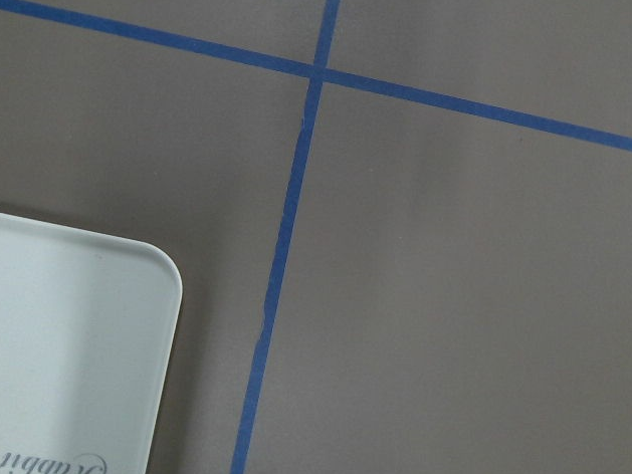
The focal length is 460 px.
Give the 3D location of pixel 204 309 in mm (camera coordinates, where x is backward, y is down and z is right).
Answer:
(-344, 54, -83)

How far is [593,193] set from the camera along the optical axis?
0.364 metres

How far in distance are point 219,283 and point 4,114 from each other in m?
0.197

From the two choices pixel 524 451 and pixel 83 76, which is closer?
pixel 83 76

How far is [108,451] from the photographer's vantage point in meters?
0.337

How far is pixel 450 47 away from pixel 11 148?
0.333 meters

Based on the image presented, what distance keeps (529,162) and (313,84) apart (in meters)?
0.177

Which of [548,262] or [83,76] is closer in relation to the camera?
[83,76]

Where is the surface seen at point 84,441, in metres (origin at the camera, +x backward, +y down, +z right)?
(-0.336, 0.149, -0.168)

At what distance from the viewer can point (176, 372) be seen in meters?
0.343

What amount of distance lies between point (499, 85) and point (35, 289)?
0.378 m

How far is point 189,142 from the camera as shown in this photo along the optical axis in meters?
0.342

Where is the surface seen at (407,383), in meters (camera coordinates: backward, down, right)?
(-0.356, 0.112, 0.070)

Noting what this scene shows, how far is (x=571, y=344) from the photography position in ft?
1.197

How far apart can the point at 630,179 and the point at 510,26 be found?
153mm

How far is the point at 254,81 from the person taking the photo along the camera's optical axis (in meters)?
0.344

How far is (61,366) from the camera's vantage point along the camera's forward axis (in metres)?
0.334

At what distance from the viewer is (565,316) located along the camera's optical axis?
1.194 ft

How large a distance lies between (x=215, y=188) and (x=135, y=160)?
62mm

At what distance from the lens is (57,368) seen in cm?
33.4
